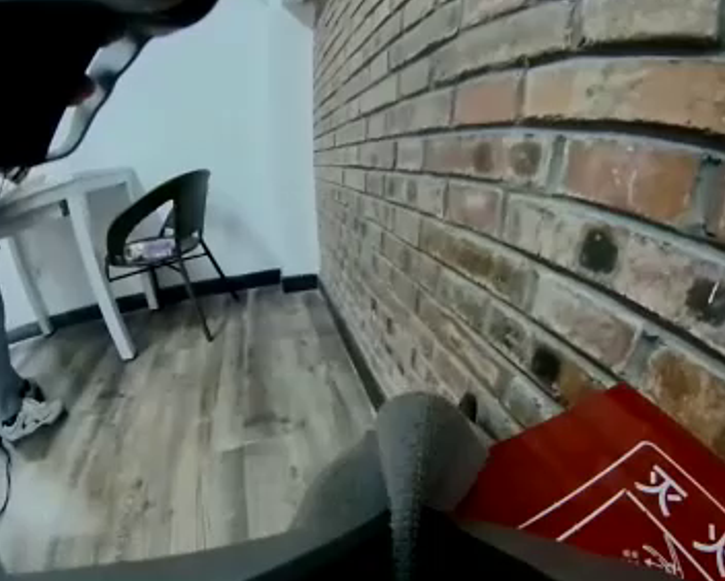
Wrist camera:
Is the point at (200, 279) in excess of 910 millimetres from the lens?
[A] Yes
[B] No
A
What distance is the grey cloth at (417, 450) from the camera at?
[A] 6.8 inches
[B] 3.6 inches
B
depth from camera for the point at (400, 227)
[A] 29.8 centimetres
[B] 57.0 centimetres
B
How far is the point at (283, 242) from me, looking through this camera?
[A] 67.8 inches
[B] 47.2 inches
A
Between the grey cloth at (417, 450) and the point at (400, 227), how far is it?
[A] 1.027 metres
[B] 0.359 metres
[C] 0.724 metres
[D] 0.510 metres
D
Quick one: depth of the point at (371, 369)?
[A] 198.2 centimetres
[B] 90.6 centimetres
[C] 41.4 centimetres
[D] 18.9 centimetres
B
